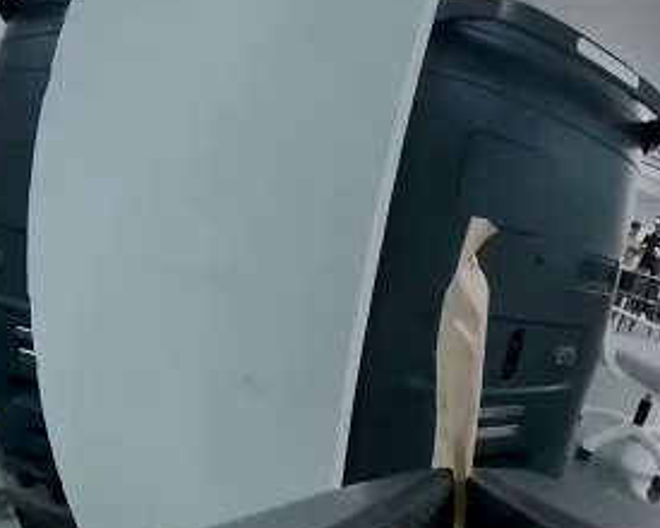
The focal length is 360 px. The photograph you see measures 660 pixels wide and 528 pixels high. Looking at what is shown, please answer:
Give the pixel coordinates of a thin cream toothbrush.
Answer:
[469,351]

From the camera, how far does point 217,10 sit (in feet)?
0.566

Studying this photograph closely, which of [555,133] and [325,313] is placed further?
[555,133]

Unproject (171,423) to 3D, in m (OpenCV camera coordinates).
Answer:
(-0.097, 0.089, 0.208)

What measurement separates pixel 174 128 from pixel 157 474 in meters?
0.201

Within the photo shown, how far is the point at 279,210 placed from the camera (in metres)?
0.179

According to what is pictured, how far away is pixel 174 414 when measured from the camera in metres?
0.207

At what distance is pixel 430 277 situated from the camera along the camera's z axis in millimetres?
476

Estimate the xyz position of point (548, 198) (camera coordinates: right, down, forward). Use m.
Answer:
(0.310, -0.104, 0.460)

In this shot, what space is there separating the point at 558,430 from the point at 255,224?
26.71 inches

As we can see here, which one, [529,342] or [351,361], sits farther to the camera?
[529,342]

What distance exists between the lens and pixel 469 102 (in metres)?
0.436

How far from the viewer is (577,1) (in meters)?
4.144

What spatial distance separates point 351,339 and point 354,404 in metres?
0.368

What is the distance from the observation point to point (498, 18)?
361 mm

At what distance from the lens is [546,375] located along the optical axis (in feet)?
1.707

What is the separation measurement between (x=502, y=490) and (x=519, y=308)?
0.479 meters

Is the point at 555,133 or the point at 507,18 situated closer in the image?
the point at 507,18
